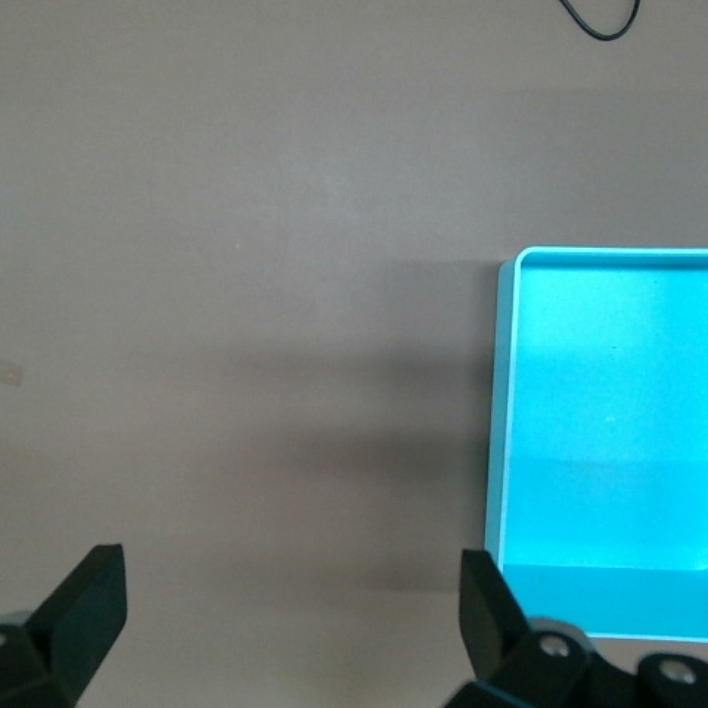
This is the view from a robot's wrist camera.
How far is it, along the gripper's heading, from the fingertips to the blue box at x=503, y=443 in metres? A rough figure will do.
0.31 meters.
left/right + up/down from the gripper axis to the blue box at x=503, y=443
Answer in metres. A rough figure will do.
Right by 0.16 meters, down by 0.05 meters.
